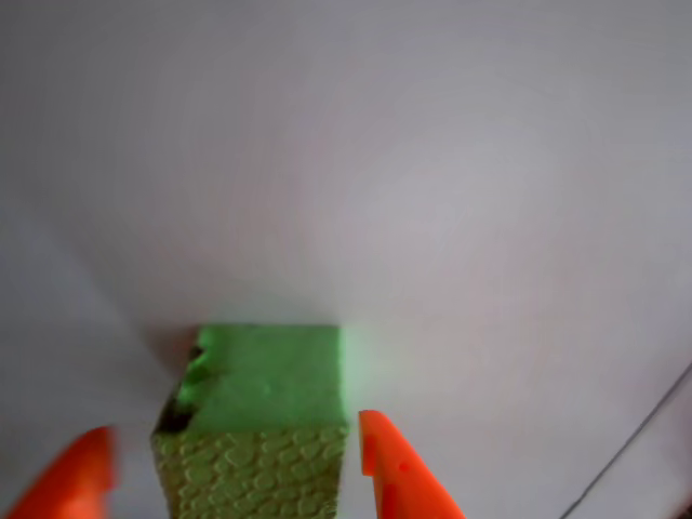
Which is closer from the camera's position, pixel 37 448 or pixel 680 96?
pixel 680 96

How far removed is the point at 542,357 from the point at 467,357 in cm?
1.9

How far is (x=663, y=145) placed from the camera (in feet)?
0.259

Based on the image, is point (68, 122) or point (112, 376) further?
point (112, 376)

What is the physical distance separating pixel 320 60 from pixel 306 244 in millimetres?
36

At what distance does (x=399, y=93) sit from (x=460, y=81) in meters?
0.012

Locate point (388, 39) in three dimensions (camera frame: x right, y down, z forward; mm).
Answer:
(8, -41, 69)

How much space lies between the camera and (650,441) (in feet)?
0.361

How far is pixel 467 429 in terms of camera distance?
102mm

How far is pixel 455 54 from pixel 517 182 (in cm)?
2.8

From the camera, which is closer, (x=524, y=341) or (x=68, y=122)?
(x=68, y=122)

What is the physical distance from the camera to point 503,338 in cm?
9.3

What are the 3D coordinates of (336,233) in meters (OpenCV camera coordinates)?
(-0.002, -0.007, 0.080)

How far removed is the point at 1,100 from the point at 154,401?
72 mm

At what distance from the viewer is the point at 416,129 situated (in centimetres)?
7.5

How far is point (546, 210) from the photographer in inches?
3.24

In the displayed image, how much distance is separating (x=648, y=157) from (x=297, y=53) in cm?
7.6

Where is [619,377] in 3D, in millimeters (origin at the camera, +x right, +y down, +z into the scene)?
(73, 30, 100)

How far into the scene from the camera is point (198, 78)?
69 millimetres

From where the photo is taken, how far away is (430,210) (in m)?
0.080

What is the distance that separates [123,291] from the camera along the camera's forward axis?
81 millimetres
